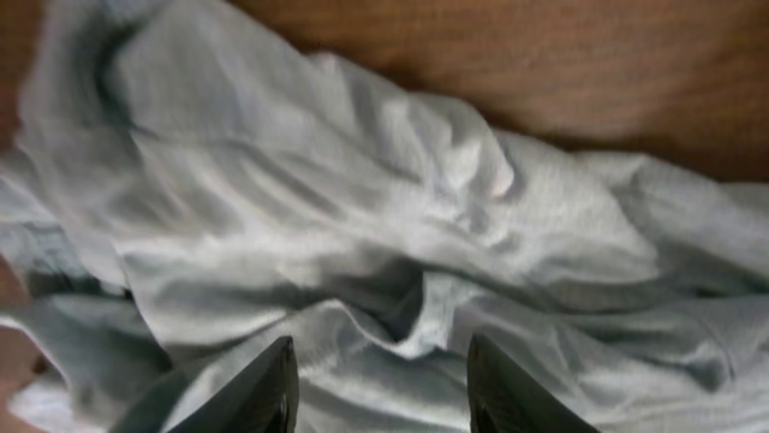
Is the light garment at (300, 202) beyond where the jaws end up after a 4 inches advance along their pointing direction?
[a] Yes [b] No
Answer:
[b]
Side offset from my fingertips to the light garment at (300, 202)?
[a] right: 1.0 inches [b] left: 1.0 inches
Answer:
[b]
